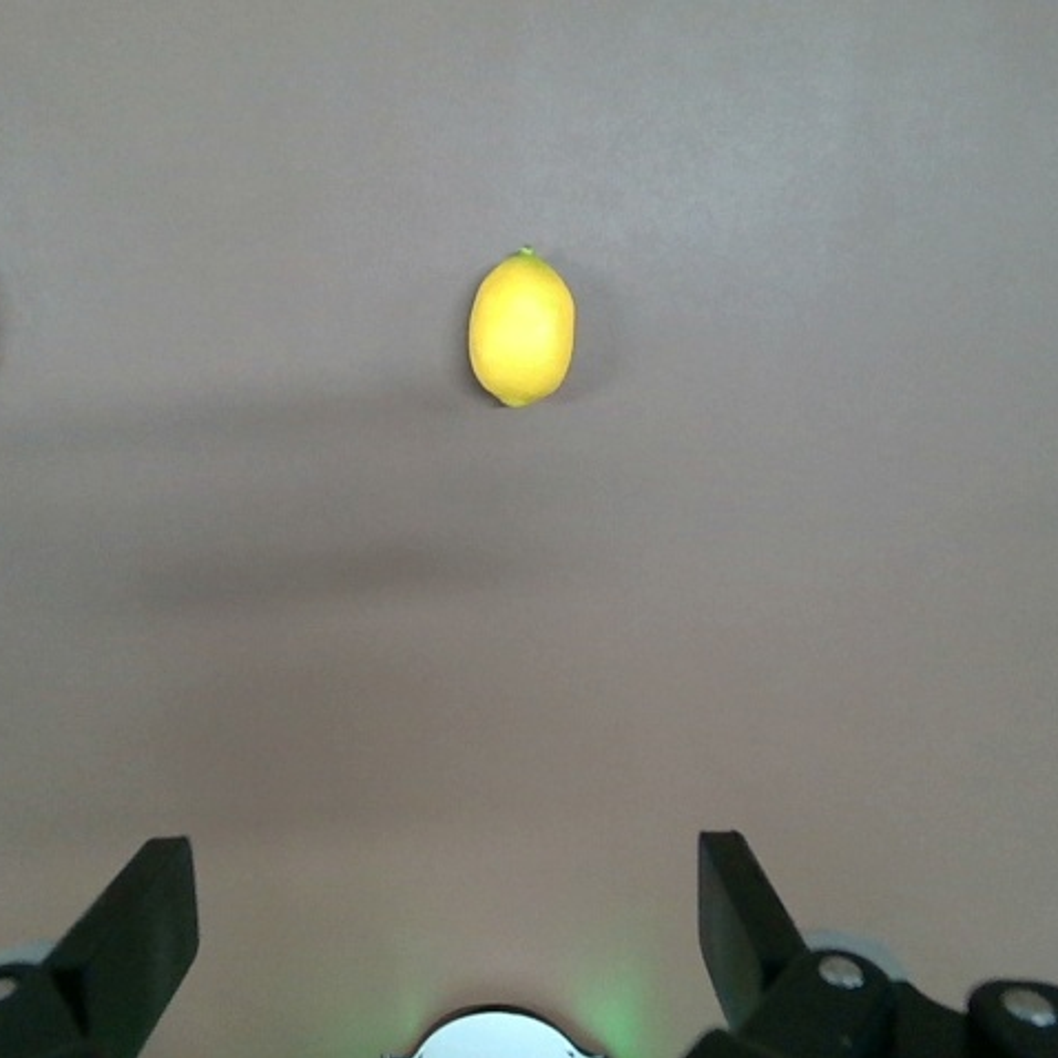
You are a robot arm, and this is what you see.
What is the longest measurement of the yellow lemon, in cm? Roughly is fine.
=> 9
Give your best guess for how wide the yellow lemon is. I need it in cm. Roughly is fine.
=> 6
